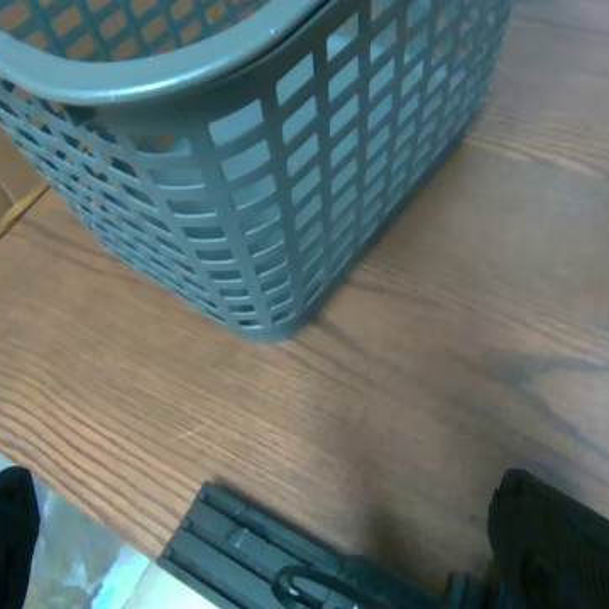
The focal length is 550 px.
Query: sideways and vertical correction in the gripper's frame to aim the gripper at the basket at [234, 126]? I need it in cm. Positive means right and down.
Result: -1.0, -3.7
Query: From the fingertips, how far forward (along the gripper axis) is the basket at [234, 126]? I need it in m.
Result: 0.173
